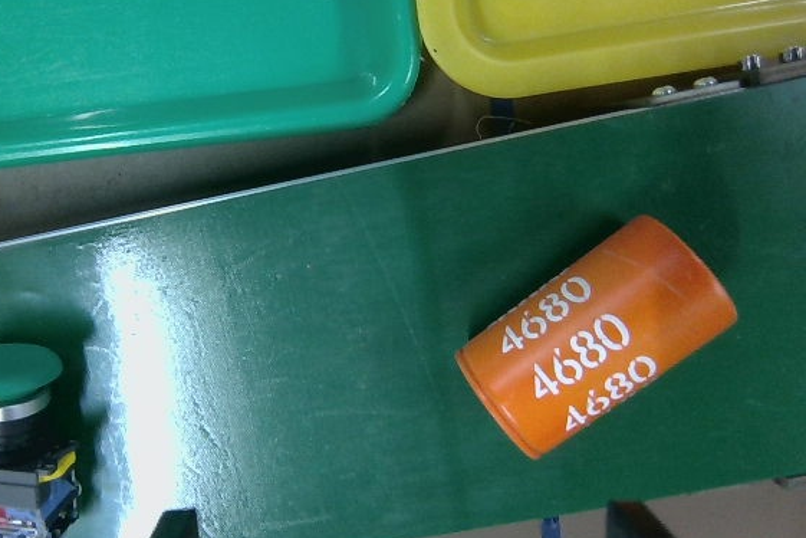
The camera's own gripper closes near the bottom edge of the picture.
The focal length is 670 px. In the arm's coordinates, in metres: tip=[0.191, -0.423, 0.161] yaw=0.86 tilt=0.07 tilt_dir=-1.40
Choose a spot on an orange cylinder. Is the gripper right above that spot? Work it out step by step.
Orange cylinder: at (638, 304)
Where the gripper would land: (391, 387)
Gap right in the picture ≈ 0.076 m
Gap up in the picture ≈ 0.039 m
Picture right, in the arm's axes = (cos(yaw), sin(yaw)) = (cos(0.86), sin(0.86)) = (0.652, 0.758)
Picture up, in the arm's axes = (-sin(yaw), cos(yaw)) = (-0.758, 0.652)
Move = gap right · picture right + gap up · picture up = 0.076 · (0.652, 0.758) + 0.039 · (-0.758, 0.652) = (0.020, 0.083) m
Target = tip + move = (0.191, -0.423) + (0.020, 0.083) = (0.211, -0.340) m
Length of the move = √(0.020² + 0.083²) = 0.085 m
Lined up (within 0.02 m)? 0.085 ≥ 0.02, so no
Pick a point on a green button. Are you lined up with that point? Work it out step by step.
Green button: at (3, 373)
Where the gripper would land: (391, 387)
Gap right in the picture ≈ -0.141 m
Gap up in the picture ≈ 0.013 m
Picture right, in the arm's axes = (cos(yaw), sin(yaw)) = (cos(0.86), sin(0.86)) = (0.652, 0.758)
Picture up, in the arm's axes = (-sin(yaw), cos(yaw)) = (-0.758, 0.652)
Move = gap right · picture right + gap up · picture up = -0.141 · (0.652, 0.758) + 0.013 · (-0.758, 0.652) = (-0.102, -0.098) m
Target = tip + move = (0.191, -0.423) + (-0.102, -0.098) = (0.089, -0.521) m
Length of the move = √((-0.102)² + (-0.098)²) = 0.141 m
Lined up (within 0.02 m)? 0.141 ≥ 0.02, so no
